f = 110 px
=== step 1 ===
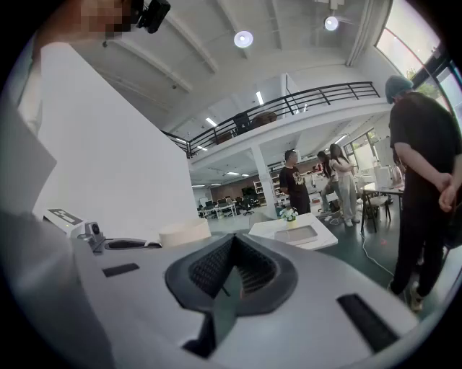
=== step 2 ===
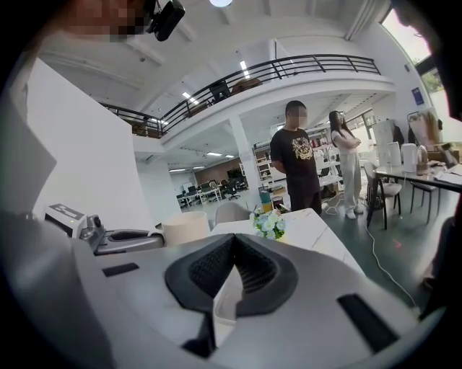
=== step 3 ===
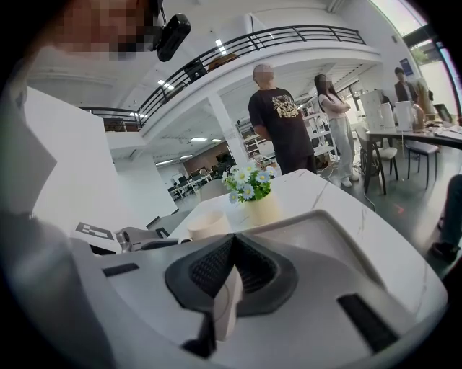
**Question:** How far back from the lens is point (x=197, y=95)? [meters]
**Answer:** approx. 2.00 m

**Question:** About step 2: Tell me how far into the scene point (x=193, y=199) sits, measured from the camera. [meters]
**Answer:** approx. 5.94 m

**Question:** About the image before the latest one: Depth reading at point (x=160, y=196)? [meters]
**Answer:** approx. 4.15 m

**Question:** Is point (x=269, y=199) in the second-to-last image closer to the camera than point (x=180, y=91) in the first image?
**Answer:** yes

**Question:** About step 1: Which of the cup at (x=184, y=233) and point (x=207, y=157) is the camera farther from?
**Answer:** point (x=207, y=157)

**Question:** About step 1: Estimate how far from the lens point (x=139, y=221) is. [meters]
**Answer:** approx. 0.82 m

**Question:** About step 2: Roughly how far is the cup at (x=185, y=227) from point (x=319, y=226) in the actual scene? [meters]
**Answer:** approx. 0.58 m

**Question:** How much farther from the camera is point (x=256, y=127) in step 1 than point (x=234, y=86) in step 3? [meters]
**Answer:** 1.48 m

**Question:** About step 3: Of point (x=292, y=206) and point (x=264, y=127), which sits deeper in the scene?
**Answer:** point (x=264, y=127)

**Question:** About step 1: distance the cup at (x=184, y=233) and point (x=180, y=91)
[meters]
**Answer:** approx. 6.01 m

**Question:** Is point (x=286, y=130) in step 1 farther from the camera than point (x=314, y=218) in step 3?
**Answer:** yes

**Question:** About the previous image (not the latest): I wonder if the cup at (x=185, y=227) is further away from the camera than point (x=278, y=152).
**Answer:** no

